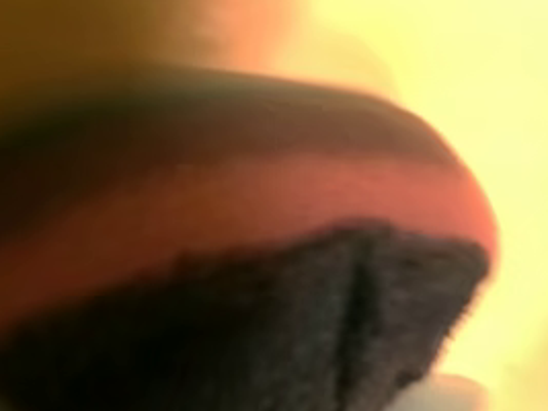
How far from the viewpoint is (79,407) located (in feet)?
0.243

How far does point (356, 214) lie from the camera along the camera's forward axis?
0.255 ft

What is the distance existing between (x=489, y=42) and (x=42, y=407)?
2.73 inches

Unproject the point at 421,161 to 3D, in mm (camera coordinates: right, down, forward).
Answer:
(18, -5, 85)

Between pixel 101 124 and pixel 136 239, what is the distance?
0.52 inches

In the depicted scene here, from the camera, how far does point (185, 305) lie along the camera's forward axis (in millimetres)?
73

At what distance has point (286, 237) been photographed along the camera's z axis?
75 millimetres

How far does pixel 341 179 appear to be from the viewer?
7.8cm

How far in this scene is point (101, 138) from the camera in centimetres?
7.3

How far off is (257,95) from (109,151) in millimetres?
18

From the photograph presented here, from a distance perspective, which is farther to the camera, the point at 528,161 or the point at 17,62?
the point at 528,161

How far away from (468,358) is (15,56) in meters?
0.074

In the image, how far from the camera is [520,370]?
0.104m

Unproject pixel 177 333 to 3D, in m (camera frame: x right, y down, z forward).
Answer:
(-0.011, 0.014, 0.073)

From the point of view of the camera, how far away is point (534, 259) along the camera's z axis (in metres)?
0.098

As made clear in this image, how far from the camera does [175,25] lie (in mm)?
73

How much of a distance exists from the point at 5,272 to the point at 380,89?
1.91 inches

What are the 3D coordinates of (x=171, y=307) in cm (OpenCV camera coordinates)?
(-1.1, 1.1, 7.3)
